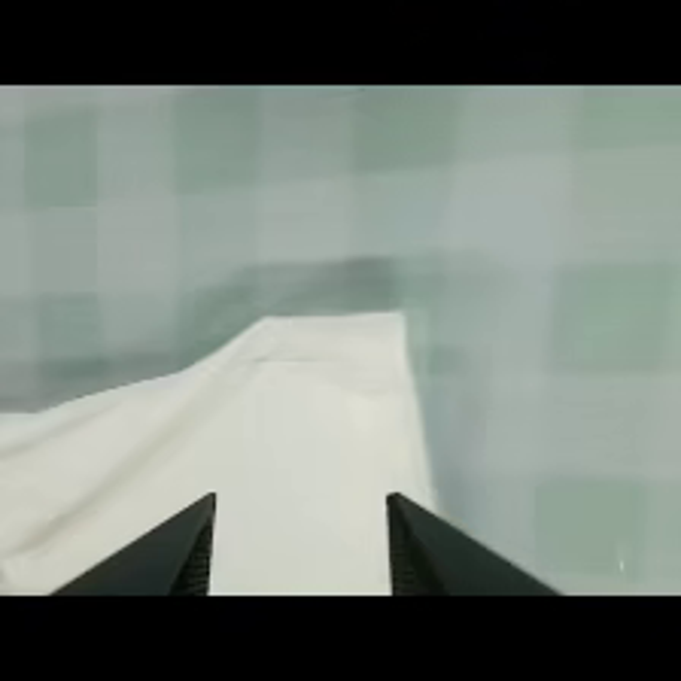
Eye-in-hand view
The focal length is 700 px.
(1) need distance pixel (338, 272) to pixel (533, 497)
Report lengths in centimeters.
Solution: about 12.3 cm
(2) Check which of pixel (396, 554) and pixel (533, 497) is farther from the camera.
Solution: pixel (533, 497)
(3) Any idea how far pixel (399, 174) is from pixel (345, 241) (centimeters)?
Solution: about 3.5 cm
